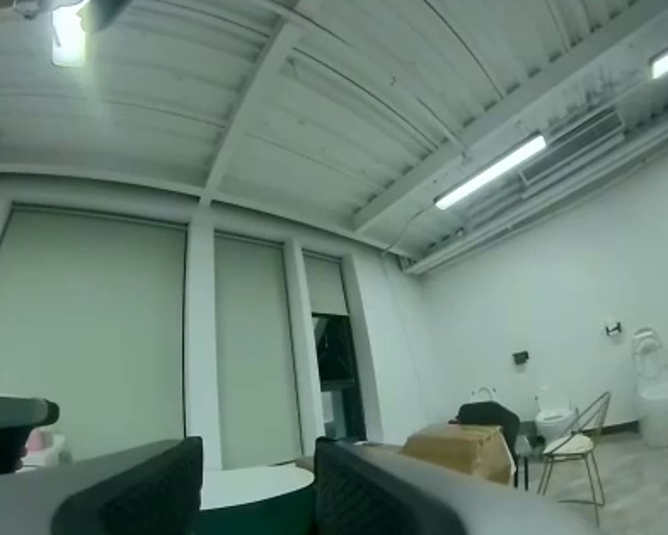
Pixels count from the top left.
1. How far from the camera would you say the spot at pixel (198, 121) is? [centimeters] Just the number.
156.5
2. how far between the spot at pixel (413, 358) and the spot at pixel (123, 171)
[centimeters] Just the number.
355.3
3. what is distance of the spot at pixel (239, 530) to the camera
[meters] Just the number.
0.707
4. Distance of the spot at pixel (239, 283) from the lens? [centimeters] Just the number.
216.2
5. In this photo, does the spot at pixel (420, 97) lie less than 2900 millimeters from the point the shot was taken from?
Yep.
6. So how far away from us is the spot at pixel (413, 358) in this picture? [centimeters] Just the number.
312.4
